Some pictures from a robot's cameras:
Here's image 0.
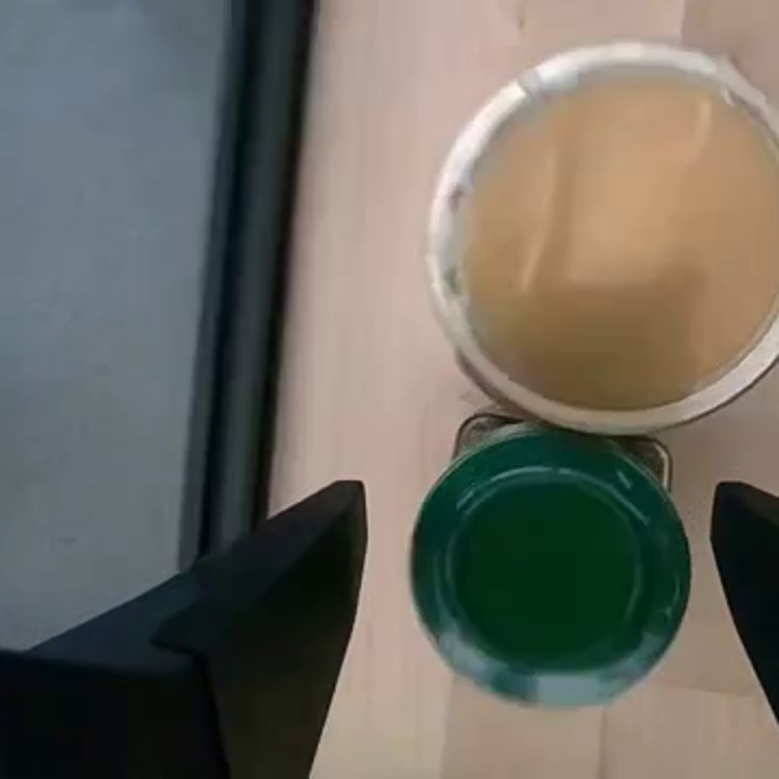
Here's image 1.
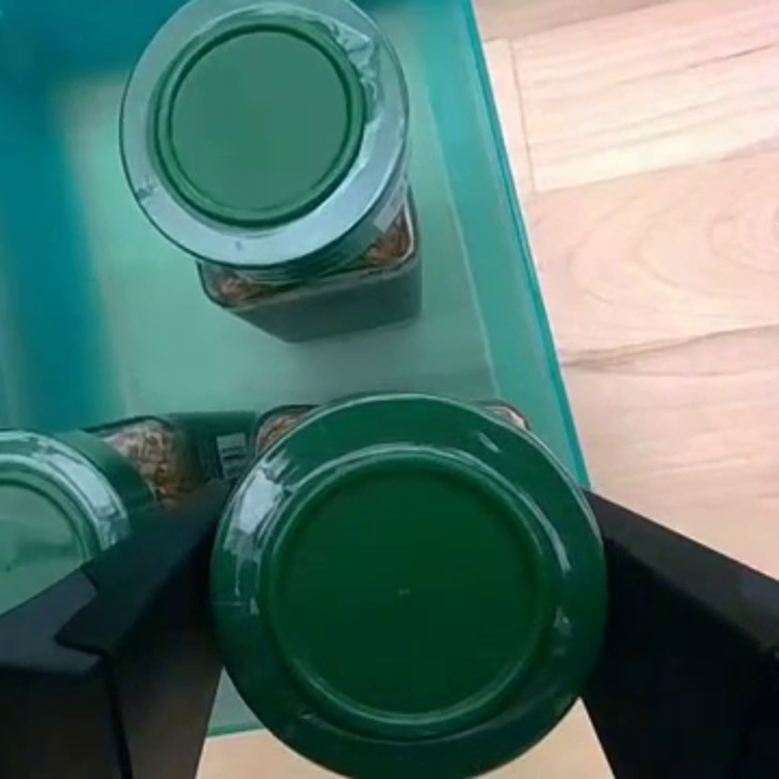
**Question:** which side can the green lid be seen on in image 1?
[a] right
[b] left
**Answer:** b

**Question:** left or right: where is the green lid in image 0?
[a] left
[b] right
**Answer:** b

